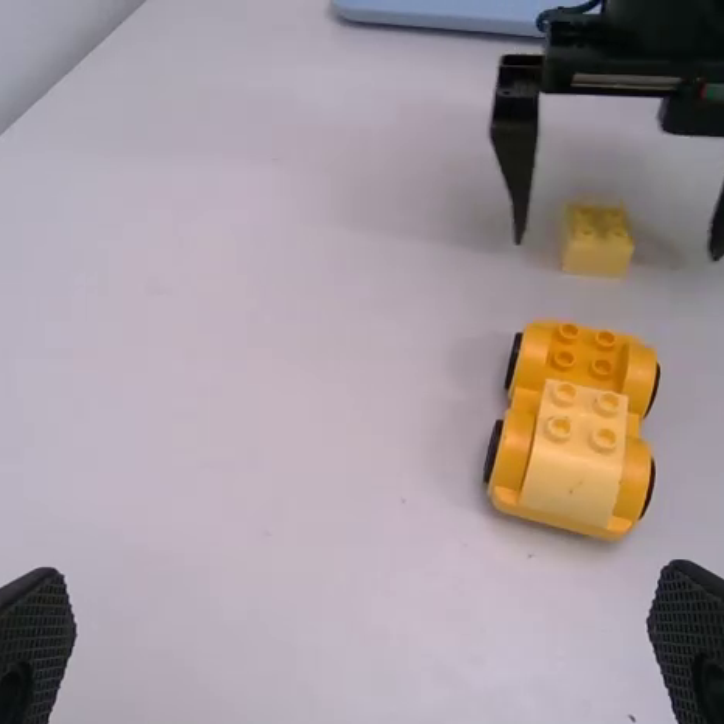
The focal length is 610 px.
**Question:** Would a 8 cm slot accommodate the loose block @ [595, 243] widthwise? Yes or no?
**Answer:** yes

**Question:** Give the depth of the top block @ [575, 468] relative to the camera. A rough figure will do.
**Answer:** 22 cm, roughly.

